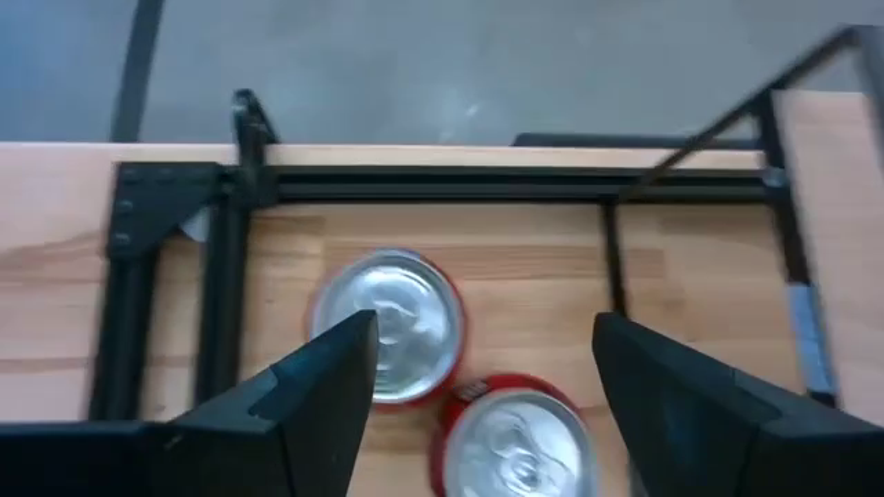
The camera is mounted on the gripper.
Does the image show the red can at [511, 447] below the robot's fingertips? Yes.
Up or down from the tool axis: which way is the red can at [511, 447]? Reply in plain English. Move down.
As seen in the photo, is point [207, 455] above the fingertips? No.
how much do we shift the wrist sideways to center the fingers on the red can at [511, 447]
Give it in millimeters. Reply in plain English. It's 13 millimetres to the right.
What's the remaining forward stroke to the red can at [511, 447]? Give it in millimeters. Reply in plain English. Roughly 26 millimetres ahead of the tips.
